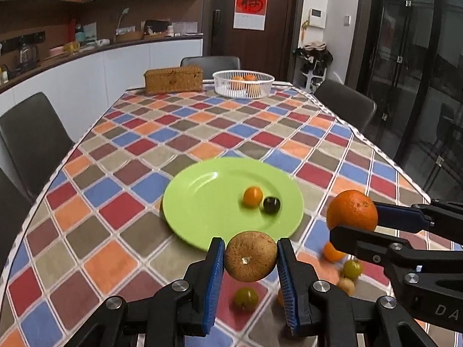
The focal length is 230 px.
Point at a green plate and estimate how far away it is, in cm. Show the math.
Location: (202, 208)
Edge pixels: (163, 211), (300, 191)
Size in the image = sqrt((300 - 163)^2 + (211 - 191)^2) = 138 px
Real size: about 21.8 cm
Depth = focal length * real size / size in the image = 230 * 21.8 / 138 = 36.3 cm
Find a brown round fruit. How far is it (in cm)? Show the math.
Location: (251, 252)
Edge pixels: (224, 256), (276, 256)
Size in the image = 276 - 224 = 52 px
Real size: about 2.5 cm
Depth = focal length * real size / size in the image = 230 * 2.5 / 52 = 11.1 cm
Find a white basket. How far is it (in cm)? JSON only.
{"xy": [227, 86], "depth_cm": 80.7}
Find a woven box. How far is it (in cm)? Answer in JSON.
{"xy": [168, 79], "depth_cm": 81.8}
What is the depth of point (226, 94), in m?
0.84
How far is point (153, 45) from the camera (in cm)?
146.5
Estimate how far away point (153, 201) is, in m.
0.35
